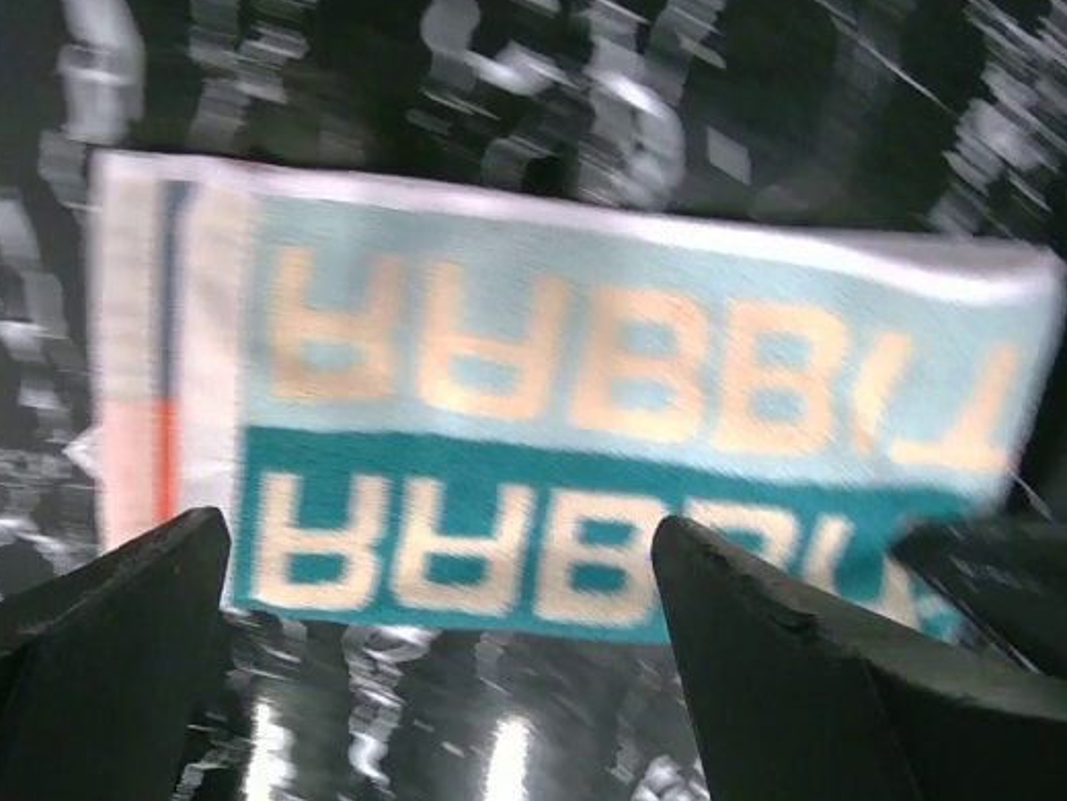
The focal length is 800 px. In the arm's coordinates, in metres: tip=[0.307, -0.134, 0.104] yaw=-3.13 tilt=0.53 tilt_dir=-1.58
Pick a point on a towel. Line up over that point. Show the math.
Towel: at (444, 399)
Where the gripper would land: (440, 403)
Error right in the image: about 0.001 m
Error up in the image: about 0.001 m
Image right, in the arm's axes = (cos(yaw), sin(yaw)) = (cos(-3.13), sin(-3.13)) = (-1.000, -0.012)
Image up, in the arm's axes = (-sin(yaw), cos(yaw)) = (0.012, -1.000)
Move = error right * image right + error up * image up = 0.001 * (-1.000, -0.012) + 0.001 * (0.012, -1.000) = (-0.001, -0.001) m
New position = tip + move = (0.307, -0.134) + (-0.001, -0.001) = (0.306, -0.135) m
Distance to move = sqrt((-0.001)^2 + (-0.001)^2) = 0.001 m
Lined up before moving (within 0.02 m)? 0.001 < 0.02, so yes
